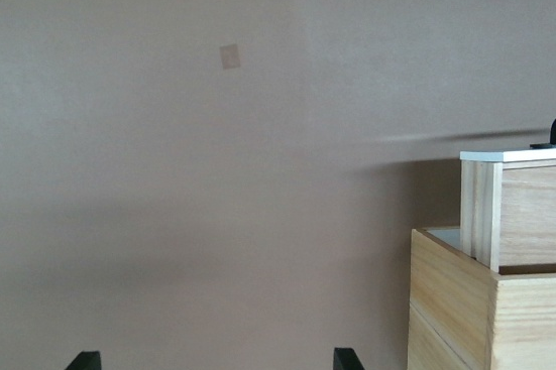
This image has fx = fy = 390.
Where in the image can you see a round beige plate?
Not in view
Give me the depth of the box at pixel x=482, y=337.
15.2 inches
